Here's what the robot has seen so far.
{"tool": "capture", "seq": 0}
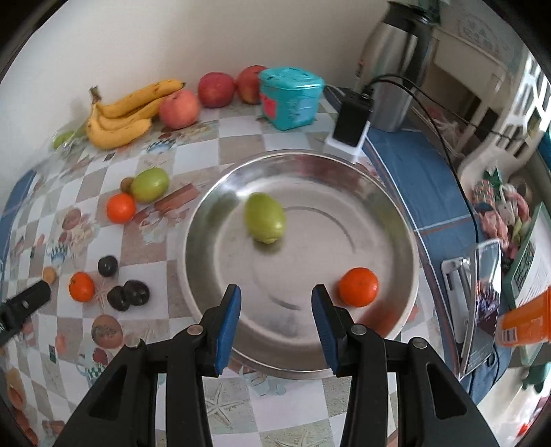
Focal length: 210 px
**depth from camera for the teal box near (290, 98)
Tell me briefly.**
Approximately 244 mm.

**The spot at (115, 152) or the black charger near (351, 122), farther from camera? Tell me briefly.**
Farther: the spot at (115, 152)

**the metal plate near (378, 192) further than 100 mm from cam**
yep

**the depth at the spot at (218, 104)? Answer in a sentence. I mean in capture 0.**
Its depth is about 321 mm.

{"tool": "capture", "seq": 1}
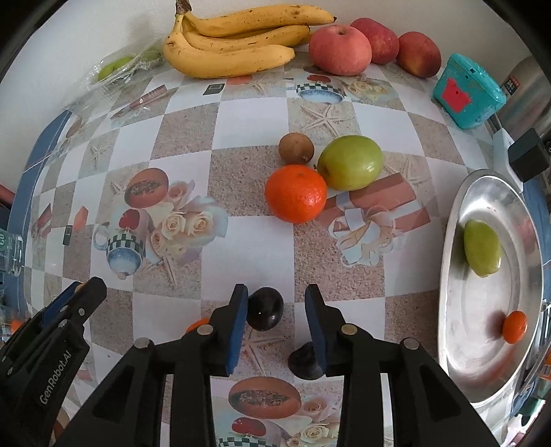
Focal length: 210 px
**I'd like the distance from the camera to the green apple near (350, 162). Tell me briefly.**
Approximately 121 mm.

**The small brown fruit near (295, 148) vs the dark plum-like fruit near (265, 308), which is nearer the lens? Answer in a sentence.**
The dark plum-like fruit is nearer the lens.

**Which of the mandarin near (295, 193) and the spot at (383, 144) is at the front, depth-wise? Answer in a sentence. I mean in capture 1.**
The mandarin near (295, 193) is nearer the lens.

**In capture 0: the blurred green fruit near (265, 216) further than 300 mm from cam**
nope

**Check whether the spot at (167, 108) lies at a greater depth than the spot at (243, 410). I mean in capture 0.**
yep

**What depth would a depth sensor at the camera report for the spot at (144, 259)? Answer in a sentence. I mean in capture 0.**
The camera is 200 mm from the spot at (144, 259).

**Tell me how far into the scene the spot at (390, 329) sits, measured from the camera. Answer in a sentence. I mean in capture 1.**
Its depth is about 127 mm.

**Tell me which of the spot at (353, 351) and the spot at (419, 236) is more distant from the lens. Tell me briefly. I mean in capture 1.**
The spot at (419, 236), by depth.

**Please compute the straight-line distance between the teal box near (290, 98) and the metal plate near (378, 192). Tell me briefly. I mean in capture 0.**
Around 172 mm, point to point.

